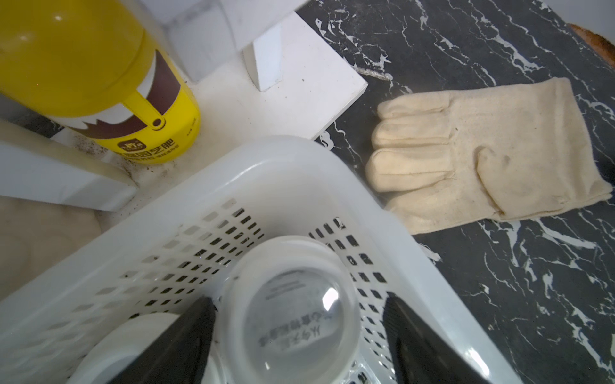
**Question:** If a divider were set up midway between the yellow bottle at (99, 83) and the glove at (482, 149), which compartment would the yellow bottle at (99, 83) end up in, from the camera's view: right or left?
**Answer:** Left.

**Question:** For an arm entering from the right edge of the camera's view, which of the yellow bottle at (99, 83) or the glove at (482, 149) is first in line?
**Answer:** The glove.

